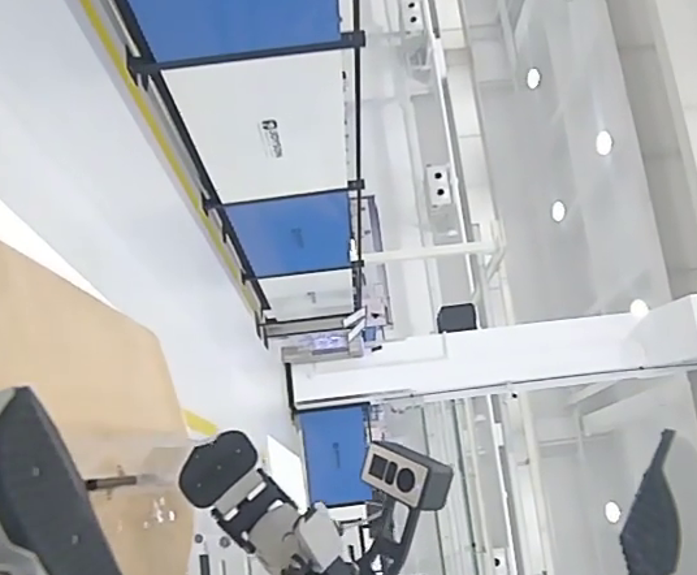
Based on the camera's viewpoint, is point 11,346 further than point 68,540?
Yes

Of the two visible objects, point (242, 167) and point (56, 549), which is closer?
point (56, 549)

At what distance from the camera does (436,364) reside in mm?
6745

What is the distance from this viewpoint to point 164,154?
3.752 meters

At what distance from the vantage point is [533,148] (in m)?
7.755

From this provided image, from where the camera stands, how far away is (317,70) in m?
3.479

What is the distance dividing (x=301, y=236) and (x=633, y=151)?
397.7 cm

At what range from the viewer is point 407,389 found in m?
6.709

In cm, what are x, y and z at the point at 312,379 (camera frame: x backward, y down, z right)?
(-683.4, 100.9, -38.1)

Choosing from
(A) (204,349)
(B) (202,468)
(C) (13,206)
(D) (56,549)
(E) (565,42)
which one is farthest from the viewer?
(E) (565,42)

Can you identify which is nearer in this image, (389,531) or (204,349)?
(389,531)

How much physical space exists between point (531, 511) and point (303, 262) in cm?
387.3

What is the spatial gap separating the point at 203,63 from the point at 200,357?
1.640m

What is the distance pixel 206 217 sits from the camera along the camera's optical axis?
4.612 metres

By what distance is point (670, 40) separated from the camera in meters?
6.447

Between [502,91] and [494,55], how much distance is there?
0.429 metres

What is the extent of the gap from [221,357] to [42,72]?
2.529m

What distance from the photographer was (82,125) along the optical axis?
256.1cm

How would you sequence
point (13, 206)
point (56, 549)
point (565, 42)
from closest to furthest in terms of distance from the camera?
point (56, 549)
point (13, 206)
point (565, 42)

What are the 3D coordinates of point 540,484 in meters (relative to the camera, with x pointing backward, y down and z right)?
(-6.778, 2.219, 2.196)

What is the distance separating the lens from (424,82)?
7.333 meters

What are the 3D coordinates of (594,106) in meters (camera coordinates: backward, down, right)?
(-7.153, -1.953, 2.683)

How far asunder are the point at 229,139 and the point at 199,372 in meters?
1.417
